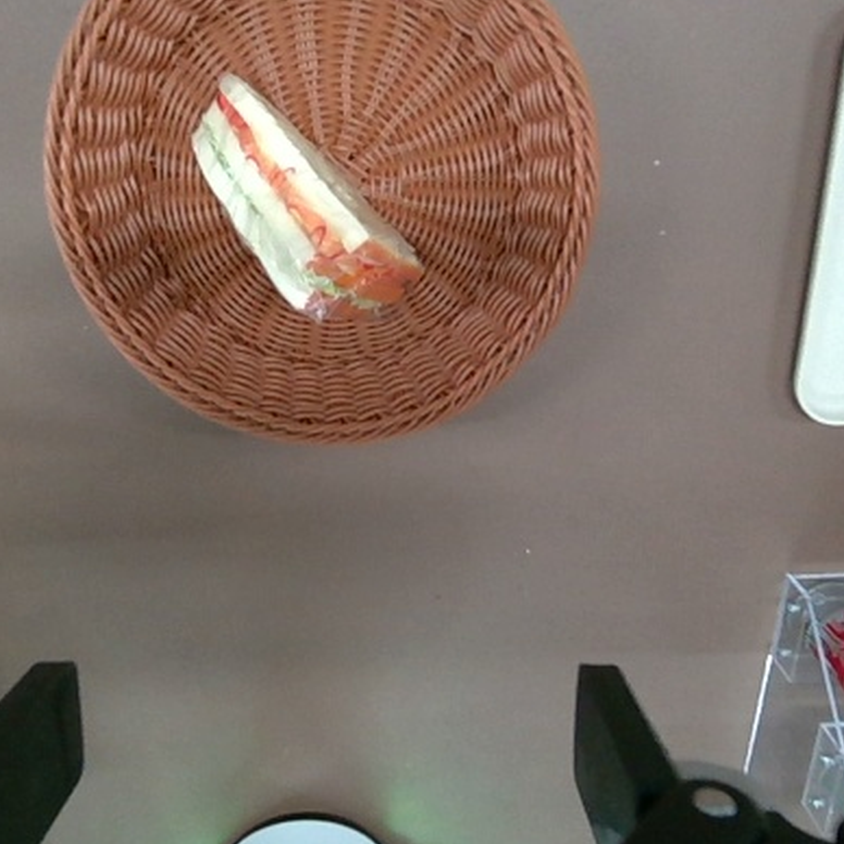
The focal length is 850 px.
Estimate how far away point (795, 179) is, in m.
0.512
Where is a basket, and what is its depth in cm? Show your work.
Pixel: (370, 14)
Opposite edges: (46, 160), (597, 160)
Size in the image = 597 − 46 = 551 px
Physical size ≈ 28.8 cm
Distance = focal length × physical size / size in the image = 850 × 28.8 / 551 = 44.4 cm
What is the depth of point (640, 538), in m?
0.602
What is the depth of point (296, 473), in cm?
57.0
